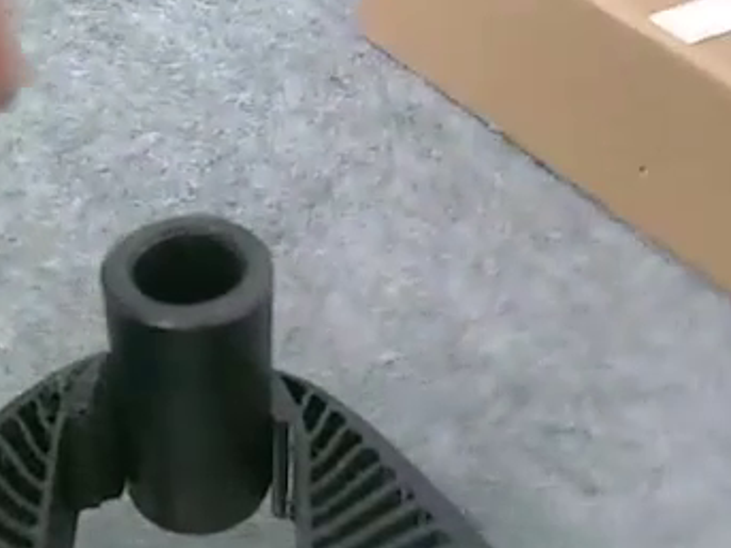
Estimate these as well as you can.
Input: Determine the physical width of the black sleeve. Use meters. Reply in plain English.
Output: I'd estimate 0.019 meters.
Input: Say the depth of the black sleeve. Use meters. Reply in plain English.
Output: That's 0.109 meters.
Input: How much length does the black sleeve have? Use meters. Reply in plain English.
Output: Estimated 0.044 meters.
